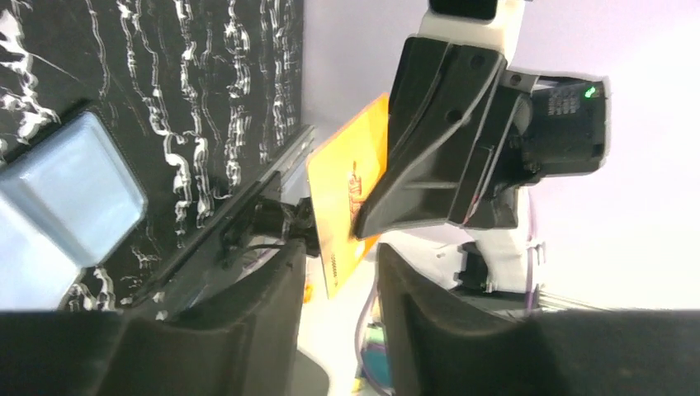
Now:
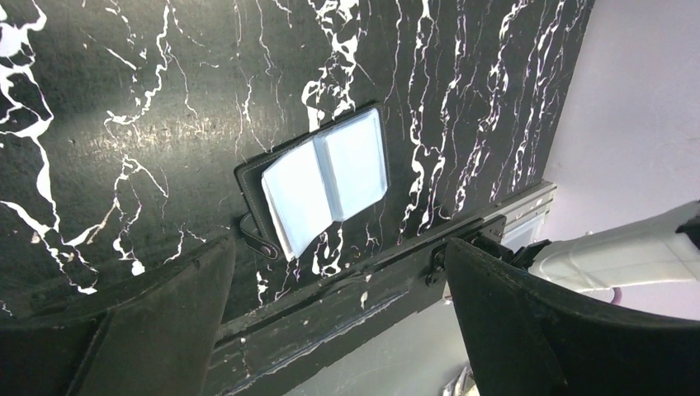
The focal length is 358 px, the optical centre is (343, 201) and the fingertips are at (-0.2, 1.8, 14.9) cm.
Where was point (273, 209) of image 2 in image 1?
out of view
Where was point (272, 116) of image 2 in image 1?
out of view
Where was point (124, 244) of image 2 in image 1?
out of view
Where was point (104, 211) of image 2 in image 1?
out of view
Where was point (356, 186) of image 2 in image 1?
[99, 216]
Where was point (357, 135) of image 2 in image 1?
[75, 155]
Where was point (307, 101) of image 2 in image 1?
out of view
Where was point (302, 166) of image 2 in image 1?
out of view
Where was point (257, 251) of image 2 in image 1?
out of view
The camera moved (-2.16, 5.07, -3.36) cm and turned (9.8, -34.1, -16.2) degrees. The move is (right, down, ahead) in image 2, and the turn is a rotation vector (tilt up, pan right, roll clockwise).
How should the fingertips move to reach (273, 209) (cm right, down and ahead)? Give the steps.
In image 1: out of view, so can't triangulate
Depth ≈ 30.0 cm
Right of the camera = (x - centre x) × depth / focal length = (273 - 343) × 30.0 / 358 = -5.9 cm
Down from the camera = (y - centre y) × depth / focal length = (209 - 201) × 30.0 / 358 = 0.7 cm
Offset = (right, down, depth) - fingertips = (-5.9, 0.7, 30.0) - (-0.2, 1.8, 14.9) = (-5.7, -1.1, 15.1) cm
If I closed now, would that point be between the fingertips? no
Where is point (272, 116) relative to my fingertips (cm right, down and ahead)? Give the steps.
In image 1: out of view, so can't triangulate
Depth ≈ 28.9 cm
Right of the camera = (x - centre x) × depth / focal length = (272 - 343) × 28.9 / 358 = -5.7 cm
Down from the camera = (y - centre y) × depth / focal length = (116 - 201) × 28.9 / 358 = -6.9 cm
Offset = (right, down, depth) - fingertips = (-5.7, -6.9, 28.9) - (-0.2, 1.8, 14.9) = (-5.5, -8.7, 14.0) cm
If I closed now, would that point be between the fingertips? no
